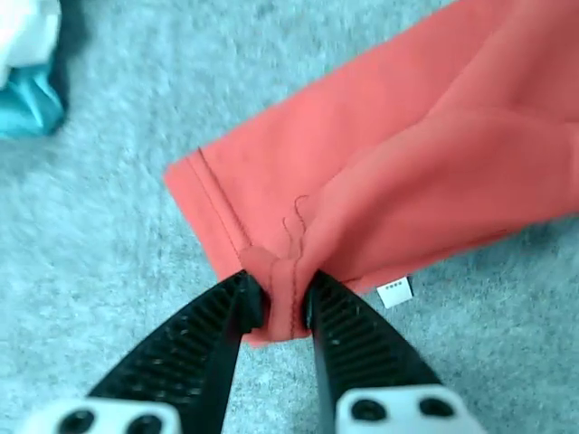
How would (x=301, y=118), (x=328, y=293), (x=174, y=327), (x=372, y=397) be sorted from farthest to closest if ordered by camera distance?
(x=301, y=118), (x=328, y=293), (x=174, y=327), (x=372, y=397)

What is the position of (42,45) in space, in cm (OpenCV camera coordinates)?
(-10.6, -7.5, 18.6)

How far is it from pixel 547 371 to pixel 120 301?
214mm

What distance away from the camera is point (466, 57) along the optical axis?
0.18 m

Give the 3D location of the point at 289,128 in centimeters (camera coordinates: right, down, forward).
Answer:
(0.5, -3.8, 18.8)

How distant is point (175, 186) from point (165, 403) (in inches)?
5.39

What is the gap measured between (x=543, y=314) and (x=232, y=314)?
0.16 metres

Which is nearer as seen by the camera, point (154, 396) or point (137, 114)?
point (154, 396)

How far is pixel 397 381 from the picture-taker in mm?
83

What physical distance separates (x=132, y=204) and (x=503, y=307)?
0.19 meters

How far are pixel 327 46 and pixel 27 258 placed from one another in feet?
0.61

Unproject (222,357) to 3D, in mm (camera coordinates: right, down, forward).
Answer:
(-13, 35, 98)

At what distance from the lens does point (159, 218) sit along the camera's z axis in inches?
8.15

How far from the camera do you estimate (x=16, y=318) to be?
0.22 metres

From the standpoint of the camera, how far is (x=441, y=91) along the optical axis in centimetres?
17.7

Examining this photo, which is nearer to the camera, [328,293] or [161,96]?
[328,293]

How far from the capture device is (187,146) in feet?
0.67

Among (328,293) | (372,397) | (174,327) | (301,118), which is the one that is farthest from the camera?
(301,118)

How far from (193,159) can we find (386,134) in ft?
0.30

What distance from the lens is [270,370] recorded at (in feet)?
0.67

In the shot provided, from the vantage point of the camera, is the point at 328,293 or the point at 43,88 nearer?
the point at 328,293

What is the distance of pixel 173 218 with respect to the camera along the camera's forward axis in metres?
0.21

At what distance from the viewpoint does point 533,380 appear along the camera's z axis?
0.647ft
